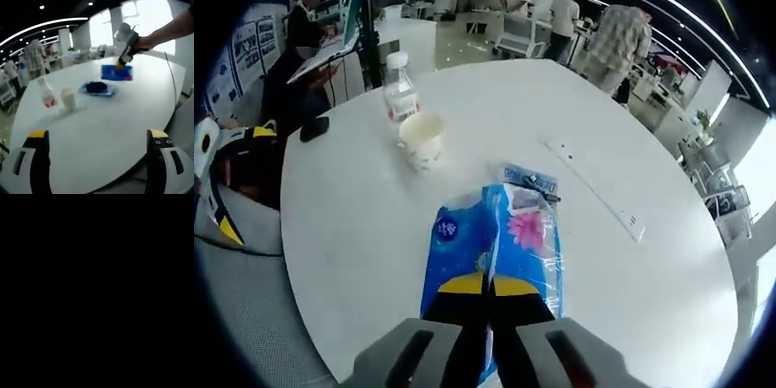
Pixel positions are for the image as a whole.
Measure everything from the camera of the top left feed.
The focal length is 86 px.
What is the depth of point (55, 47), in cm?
469.6
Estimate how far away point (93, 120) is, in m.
0.302
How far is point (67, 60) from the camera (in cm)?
287.1
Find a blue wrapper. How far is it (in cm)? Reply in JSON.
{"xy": [108, 91], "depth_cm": 44.1}
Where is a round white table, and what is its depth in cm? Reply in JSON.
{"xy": [97, 121], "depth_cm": 29.6}
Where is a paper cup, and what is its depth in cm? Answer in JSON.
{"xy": [68, 98], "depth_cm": 31.7}
